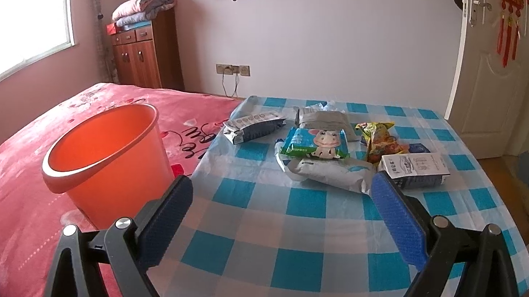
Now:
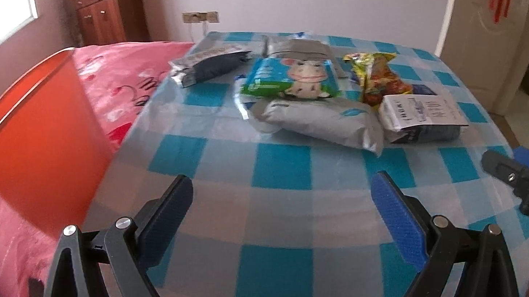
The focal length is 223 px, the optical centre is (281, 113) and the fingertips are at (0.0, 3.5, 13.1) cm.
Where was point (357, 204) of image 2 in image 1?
[354, 228]
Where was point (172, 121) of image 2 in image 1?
[227, 168]
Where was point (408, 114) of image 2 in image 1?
[398, 169]
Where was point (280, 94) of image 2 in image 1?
[307, 155]
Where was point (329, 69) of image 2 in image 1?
[342, 137]
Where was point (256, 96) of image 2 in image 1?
[291, 156]
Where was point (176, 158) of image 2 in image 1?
[232, 194]
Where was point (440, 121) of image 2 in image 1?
[424, 172]
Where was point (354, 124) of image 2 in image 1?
[355, 176]
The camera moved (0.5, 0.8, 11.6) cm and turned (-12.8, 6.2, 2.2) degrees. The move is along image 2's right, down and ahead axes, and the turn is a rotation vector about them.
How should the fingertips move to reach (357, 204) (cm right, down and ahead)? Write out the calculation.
Same point in image 1: (354, 228)
Lens distortion: too large to triangulate
Depth ≈ 18.2 cm
Right of the camera ≈ 6.9 cm
Down from the camera ≈ 8.3 cm
From the fingertips = (right, down, depth) − fingertips = (6.9, 8.3, 18.2) − (0.0, 3.5, 13.1) = (6.9, 4.8, 5.1) cm
Between the fingers? no
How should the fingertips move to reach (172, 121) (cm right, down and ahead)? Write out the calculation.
Same point in image 1: (227, 168)
Lens distortion: too large to triangulate
Depth ≈ 25.4 cm
Right of the camera ≈ -13.6 cm
Down from the camera ≈ 1.0 cm
From the fingertips = (right, down, depth) − fingertips = (-13.6, 1.0, 25.4) − (0.0, 3.5, 13.1) = (-13.6, -2.5, 12.3) cm
Between the fingers? no
